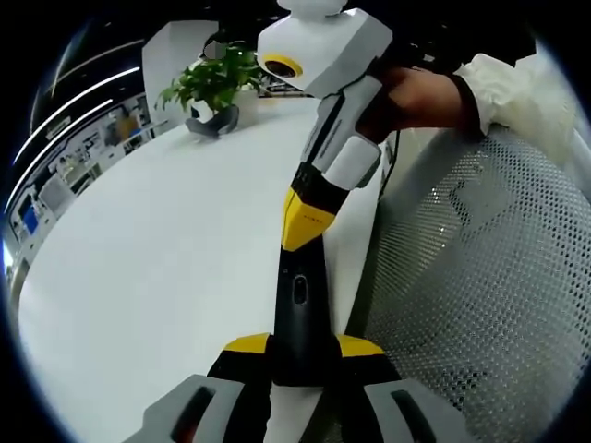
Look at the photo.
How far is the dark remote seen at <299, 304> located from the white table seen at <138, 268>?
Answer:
194 mm.
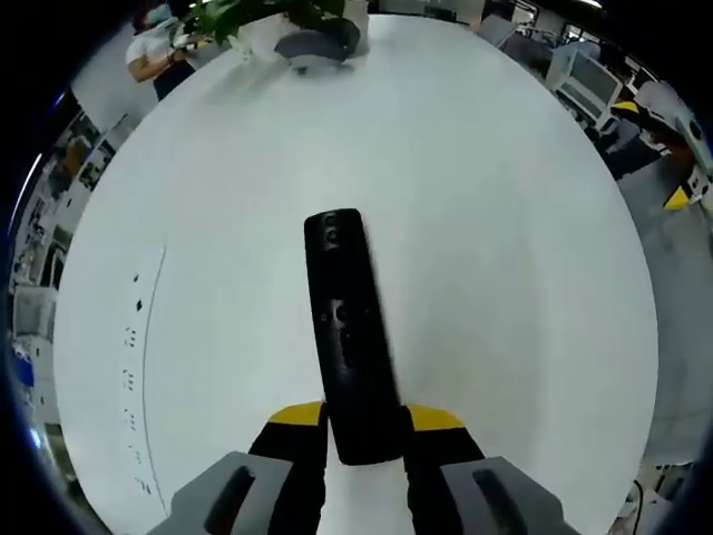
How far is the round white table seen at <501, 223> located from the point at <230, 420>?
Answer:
251 mm.
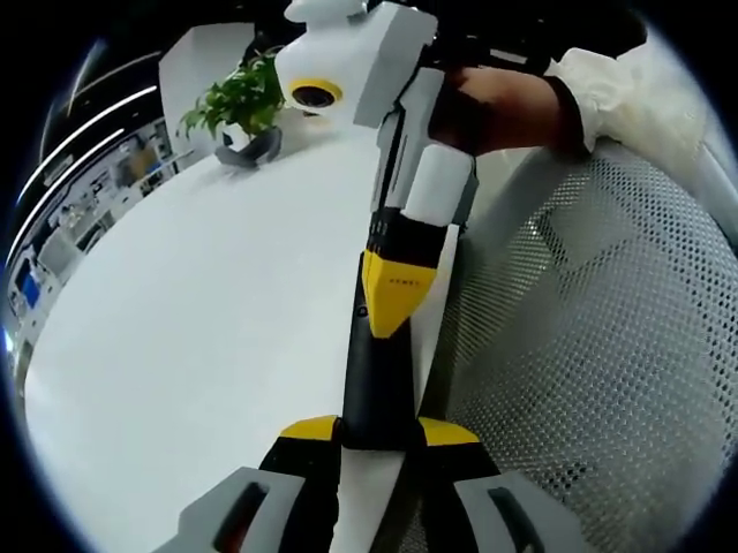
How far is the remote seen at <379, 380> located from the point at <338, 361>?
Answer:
42 mm.
